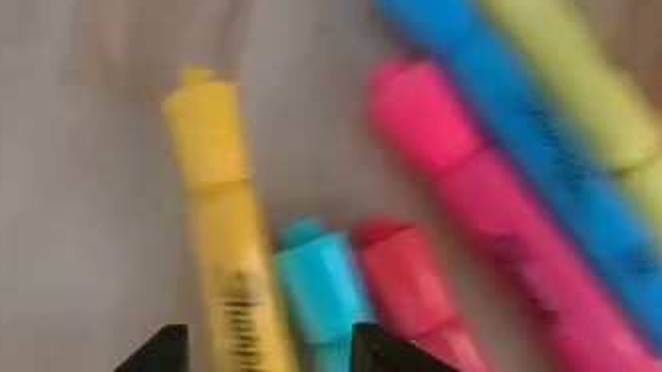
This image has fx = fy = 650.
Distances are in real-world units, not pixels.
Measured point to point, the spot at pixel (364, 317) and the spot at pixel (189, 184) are 0.05 m apart.
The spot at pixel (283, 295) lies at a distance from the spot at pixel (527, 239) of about 0.06 m.
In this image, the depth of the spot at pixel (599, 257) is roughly 0.16 m.
